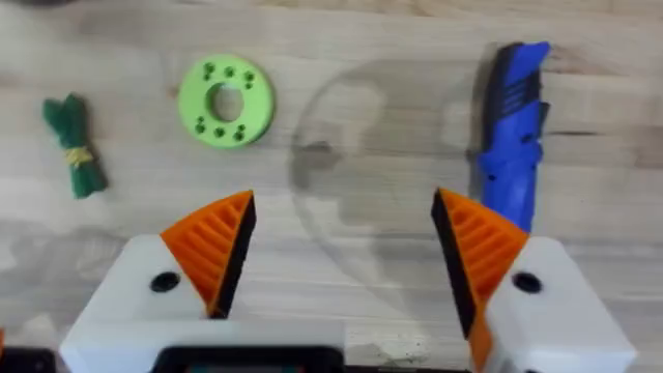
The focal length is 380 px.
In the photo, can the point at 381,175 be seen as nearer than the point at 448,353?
Yes

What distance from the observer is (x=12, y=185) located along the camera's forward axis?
0.40m

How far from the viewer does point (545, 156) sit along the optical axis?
1.278ft

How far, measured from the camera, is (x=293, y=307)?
42.4cm

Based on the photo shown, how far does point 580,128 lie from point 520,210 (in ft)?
0.37

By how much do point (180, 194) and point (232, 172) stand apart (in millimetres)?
61

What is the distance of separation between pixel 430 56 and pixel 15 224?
47.3 cm

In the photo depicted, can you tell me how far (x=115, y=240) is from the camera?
0.41 meters

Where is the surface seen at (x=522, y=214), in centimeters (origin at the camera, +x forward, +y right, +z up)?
(36.1, 17.7, -3.3)

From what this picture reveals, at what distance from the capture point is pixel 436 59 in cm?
37.3

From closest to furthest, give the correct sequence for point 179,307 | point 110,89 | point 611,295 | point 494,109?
point 179,307 < point 494,109 < point 110,89 < point 611,295

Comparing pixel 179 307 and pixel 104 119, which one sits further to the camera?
pixel 104 119

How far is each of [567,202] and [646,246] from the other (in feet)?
0.34

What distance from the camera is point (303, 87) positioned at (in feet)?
1.25

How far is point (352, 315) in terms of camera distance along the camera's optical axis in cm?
42.5

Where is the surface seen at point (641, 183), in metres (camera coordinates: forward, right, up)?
(0.393, 0.318, -0.003)

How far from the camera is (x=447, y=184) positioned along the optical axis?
39.6 cm

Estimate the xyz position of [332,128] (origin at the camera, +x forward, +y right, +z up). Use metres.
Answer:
(0.387, -0.004, 0.053)

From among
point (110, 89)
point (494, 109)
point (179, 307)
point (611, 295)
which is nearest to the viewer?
point (179, 307)

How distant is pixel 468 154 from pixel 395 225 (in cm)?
10.5

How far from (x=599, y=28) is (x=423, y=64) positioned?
0.566ft

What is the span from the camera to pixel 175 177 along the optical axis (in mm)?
398
